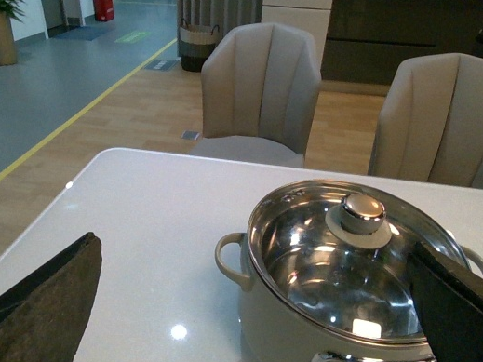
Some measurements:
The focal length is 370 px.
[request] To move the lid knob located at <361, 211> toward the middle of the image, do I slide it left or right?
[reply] Left.
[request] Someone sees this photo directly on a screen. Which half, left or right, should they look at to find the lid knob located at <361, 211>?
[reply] Right.
